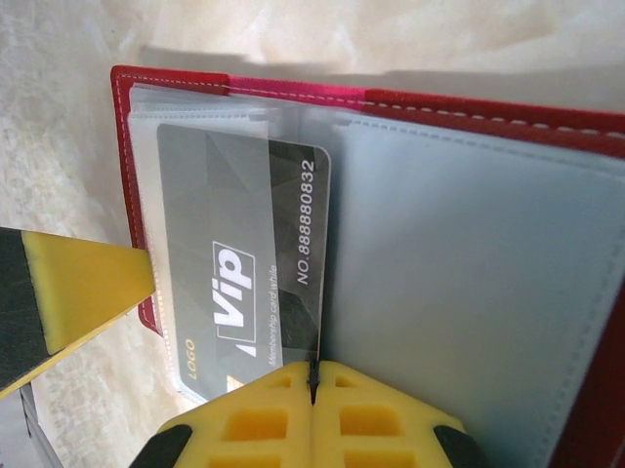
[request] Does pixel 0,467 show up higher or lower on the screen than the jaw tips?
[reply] lower
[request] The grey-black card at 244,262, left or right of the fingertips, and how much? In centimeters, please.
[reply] left: 1.7
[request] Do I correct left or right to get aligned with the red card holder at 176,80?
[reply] left
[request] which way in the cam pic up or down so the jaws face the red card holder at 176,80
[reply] up
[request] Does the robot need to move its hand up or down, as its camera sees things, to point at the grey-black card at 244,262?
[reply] up
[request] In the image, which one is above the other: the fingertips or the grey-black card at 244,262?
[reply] the grey-black card at 244,262
